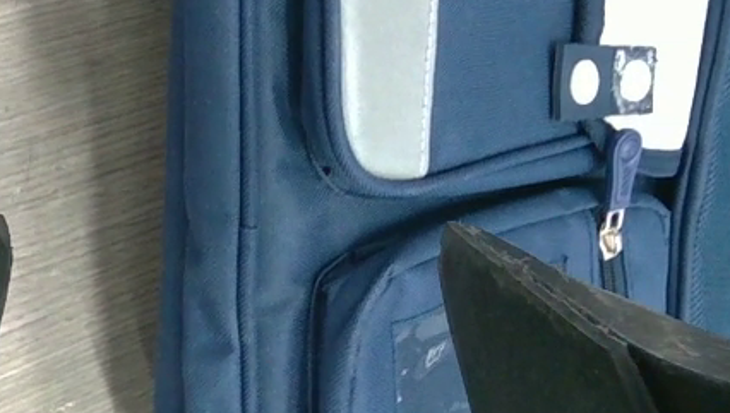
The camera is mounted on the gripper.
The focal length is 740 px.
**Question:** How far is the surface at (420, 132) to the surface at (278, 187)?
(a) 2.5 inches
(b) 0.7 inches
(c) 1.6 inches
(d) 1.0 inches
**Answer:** c

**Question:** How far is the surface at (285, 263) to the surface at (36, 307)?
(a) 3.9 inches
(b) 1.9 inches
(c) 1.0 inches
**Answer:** a

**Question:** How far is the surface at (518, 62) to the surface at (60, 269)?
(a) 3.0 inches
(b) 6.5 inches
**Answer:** b

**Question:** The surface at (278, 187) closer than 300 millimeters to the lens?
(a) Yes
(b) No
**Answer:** a

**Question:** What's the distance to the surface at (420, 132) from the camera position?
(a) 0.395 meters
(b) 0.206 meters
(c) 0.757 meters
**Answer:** b

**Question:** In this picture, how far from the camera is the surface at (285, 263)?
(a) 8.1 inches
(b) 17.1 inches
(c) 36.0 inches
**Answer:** a

